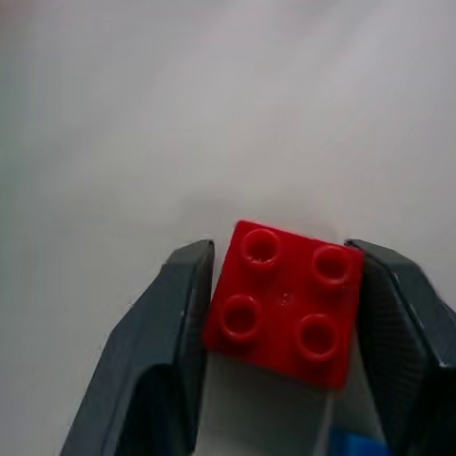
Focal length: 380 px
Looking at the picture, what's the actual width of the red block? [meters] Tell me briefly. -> I'd estimate 0.032 m.
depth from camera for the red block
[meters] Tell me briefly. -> Looks like 0.083 m.
